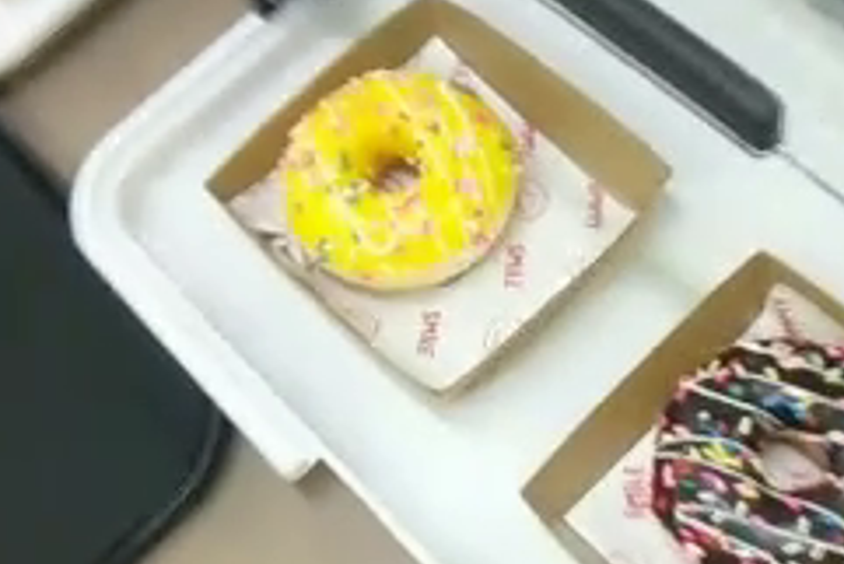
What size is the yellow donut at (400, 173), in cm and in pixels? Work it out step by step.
True span ~ 9.2 cm
Edge pixels: (285, 180), (520, 180)
Span in pixels = 520 - 285 = 235 px
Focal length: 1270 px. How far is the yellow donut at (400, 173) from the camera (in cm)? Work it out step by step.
Distance = focal length * true span / span in pixels = 1270 * 9.2 / 235 = 49.7 cm
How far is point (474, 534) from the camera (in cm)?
45.0
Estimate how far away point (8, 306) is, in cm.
54.0
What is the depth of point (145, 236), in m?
0.526
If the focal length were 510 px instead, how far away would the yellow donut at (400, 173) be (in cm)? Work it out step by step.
Distance = focal length * true span / span in pixels = 510 * 9.2 / 235 = 20.0 cm
